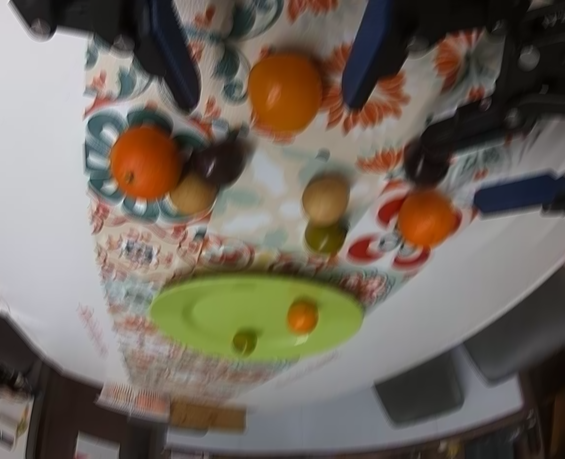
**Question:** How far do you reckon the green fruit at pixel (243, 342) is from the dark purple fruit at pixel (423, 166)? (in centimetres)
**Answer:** I'd say 27.1 centimetres.

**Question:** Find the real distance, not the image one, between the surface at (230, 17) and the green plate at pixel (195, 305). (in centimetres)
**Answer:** I get 25.6 centimetres.

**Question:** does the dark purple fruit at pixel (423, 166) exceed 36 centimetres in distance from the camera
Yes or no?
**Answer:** No.

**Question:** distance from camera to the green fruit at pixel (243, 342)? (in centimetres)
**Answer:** The camera is 33.2 centimetres from the green fruit at pixel (243, 342).

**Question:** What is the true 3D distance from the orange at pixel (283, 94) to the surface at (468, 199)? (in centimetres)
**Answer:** Looks like 17.1 centimetres.

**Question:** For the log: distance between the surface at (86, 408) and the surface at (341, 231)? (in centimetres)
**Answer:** They're about 249.7 centimetres apart.

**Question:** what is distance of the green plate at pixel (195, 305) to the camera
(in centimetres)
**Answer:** Its depth is about 29.0 centimetres.

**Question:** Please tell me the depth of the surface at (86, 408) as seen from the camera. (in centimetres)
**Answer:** Around 164.1 centimetres.

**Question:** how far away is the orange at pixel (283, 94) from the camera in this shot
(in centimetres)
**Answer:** Around 11.3 centimetres.

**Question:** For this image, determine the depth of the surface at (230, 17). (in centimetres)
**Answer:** Depth: 10.8 centimetres.

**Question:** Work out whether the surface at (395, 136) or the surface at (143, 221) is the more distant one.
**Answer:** That's the surface at (143, 221).

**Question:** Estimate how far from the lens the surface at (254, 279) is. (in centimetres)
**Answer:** Roughly 22.6 centimetres from the viewpoint.

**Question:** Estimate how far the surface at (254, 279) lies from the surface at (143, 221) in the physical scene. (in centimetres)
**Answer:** Best guess: 9.2 centimetres.

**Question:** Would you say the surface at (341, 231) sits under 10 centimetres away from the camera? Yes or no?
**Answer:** No.

